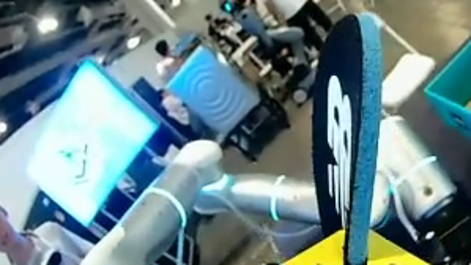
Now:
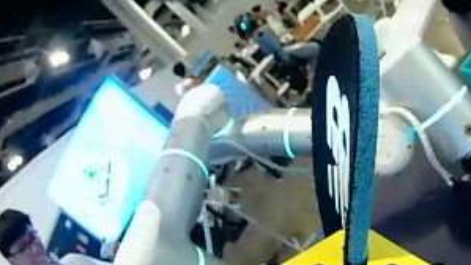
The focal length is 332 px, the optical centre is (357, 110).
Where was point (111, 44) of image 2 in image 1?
[100, 13]
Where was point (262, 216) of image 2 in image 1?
hidden
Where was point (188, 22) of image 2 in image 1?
out of view
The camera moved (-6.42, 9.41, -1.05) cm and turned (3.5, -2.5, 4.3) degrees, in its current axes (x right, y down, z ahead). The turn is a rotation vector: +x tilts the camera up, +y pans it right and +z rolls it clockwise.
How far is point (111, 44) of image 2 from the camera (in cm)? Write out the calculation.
Same point in image 1: (100, 13)
Lens distortion: too large to triangulate
Estimated depth ≈ 538.8 cm
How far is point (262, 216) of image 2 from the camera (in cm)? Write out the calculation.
Same point in image 1: hidden, so can't triangulate
Estimated depth ≈ 325.3 cm
